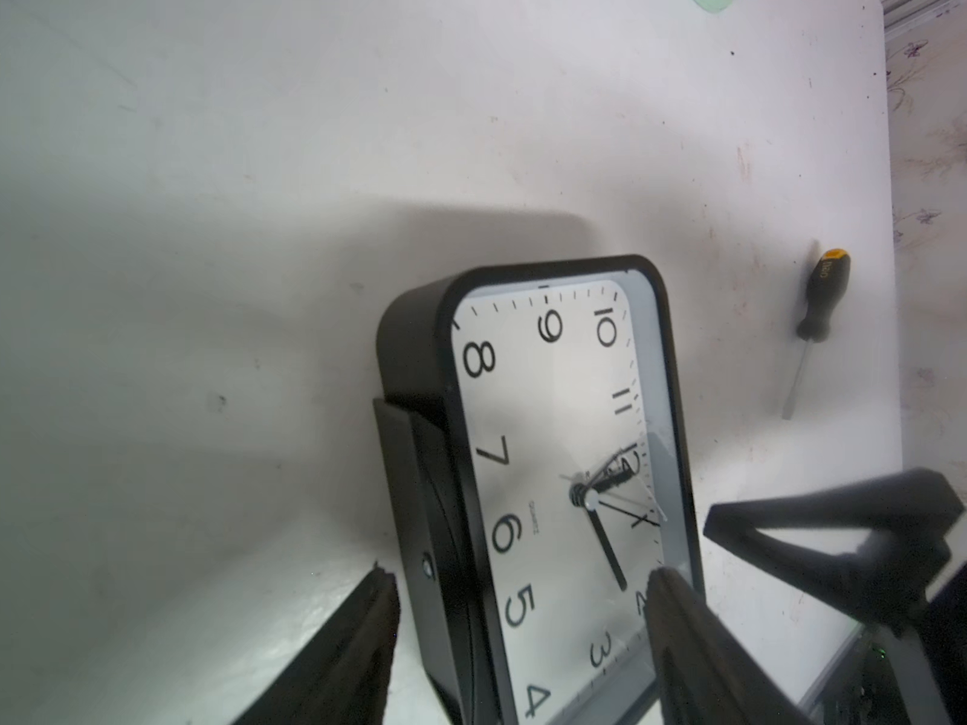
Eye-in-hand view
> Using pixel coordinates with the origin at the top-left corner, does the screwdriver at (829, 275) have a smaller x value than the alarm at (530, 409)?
No
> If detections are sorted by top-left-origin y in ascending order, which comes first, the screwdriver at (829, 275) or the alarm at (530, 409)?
The screwdriver
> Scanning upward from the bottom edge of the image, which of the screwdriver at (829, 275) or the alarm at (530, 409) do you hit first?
The alarm
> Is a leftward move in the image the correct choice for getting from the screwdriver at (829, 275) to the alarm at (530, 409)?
Yes
